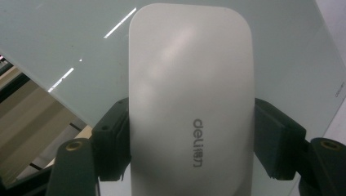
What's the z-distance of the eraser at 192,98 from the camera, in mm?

84 mm.

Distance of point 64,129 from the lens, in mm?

1222 mm.

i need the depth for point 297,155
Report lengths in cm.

7.0 cm.

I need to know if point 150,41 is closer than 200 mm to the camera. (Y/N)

Y.

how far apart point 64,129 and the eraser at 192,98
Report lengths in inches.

54.6 in.

